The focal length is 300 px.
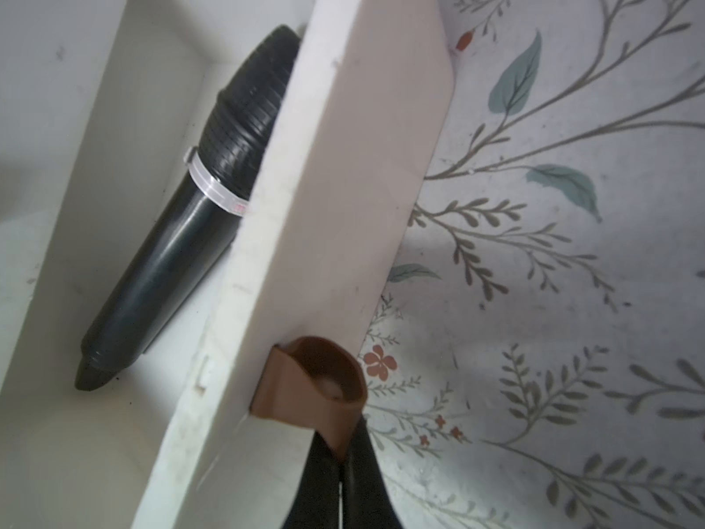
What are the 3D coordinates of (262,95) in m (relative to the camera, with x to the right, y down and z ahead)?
(-0.036, -0.063, 0.115)

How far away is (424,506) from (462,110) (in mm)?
151

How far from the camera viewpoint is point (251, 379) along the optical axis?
7.8cm

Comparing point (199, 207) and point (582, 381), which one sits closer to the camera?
point (582, 381)

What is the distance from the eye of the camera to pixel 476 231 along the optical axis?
0.397 ft

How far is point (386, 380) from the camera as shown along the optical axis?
130 millimetres

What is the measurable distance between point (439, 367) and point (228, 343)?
84 mm

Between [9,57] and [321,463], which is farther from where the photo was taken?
[9,57]

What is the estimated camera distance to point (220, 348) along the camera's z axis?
7.2cm

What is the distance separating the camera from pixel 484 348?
115mm

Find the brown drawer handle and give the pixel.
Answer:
(311, 380)

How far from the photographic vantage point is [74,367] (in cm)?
18.3

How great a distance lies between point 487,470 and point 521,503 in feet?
0.041

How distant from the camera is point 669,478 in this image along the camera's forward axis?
0.090 metres

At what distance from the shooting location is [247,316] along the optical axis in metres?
0.070

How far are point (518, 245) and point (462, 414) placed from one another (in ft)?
0.208

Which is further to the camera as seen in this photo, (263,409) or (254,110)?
(254,110)

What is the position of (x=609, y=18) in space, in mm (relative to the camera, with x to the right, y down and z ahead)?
(93, -84, 110)
